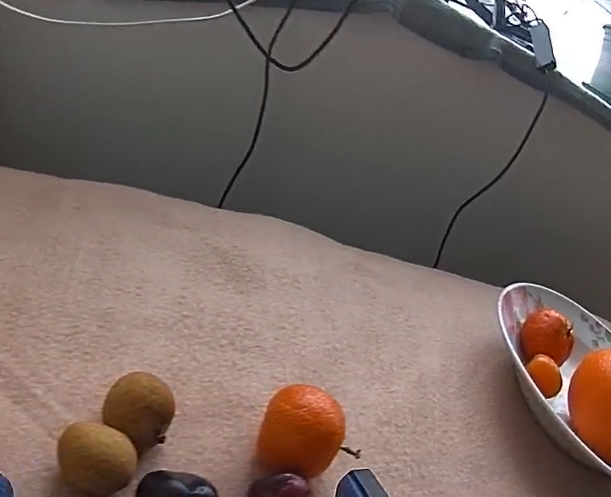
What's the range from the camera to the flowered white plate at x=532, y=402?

28.6 centimetres

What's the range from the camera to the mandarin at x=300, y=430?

18.4 centimetres

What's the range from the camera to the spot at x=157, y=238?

29.8 centimetres

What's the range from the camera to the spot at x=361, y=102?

47.4 centimetres

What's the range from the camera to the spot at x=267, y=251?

32.5 centimetres

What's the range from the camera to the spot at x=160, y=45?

41.8 centimetres

